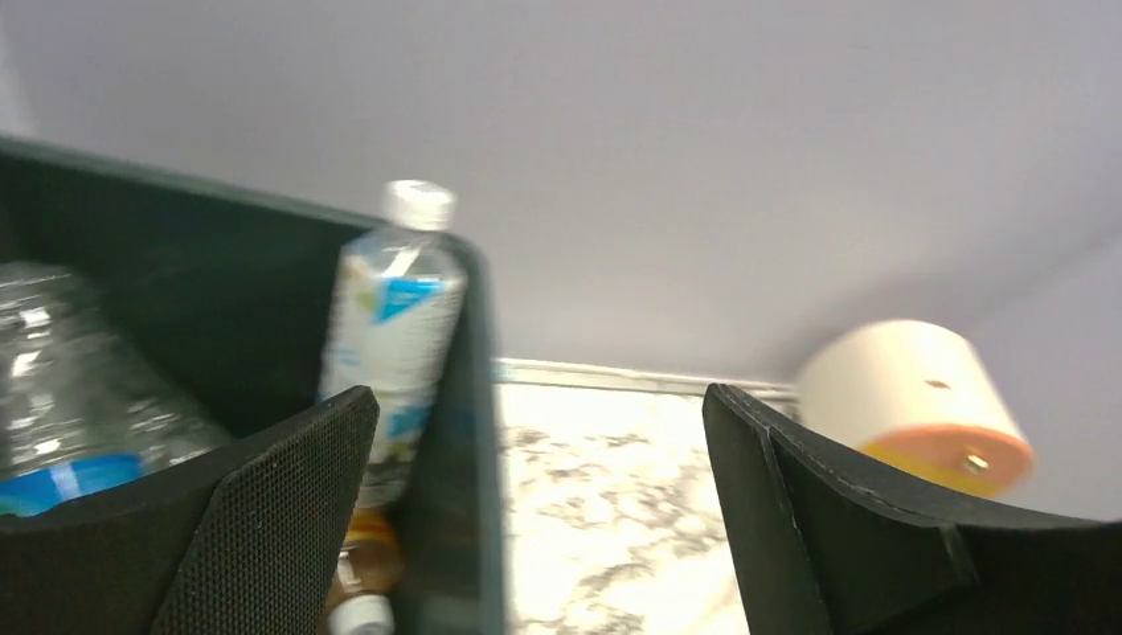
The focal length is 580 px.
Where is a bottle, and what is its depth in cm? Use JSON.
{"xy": [398, 278], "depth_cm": 28.5}
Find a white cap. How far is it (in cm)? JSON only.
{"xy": [418, 204], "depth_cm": 28.6}
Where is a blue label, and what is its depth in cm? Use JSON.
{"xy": [64, 482], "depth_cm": 26.5}
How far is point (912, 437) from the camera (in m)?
0.657
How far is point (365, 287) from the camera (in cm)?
28.9
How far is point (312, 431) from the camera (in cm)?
11.2
